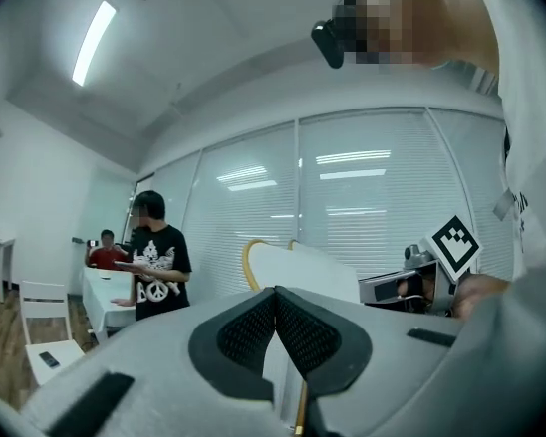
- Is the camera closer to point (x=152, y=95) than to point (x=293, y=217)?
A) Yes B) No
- B
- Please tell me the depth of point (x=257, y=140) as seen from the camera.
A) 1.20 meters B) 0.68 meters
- A
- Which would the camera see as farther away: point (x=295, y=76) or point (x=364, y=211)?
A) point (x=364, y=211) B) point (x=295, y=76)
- B
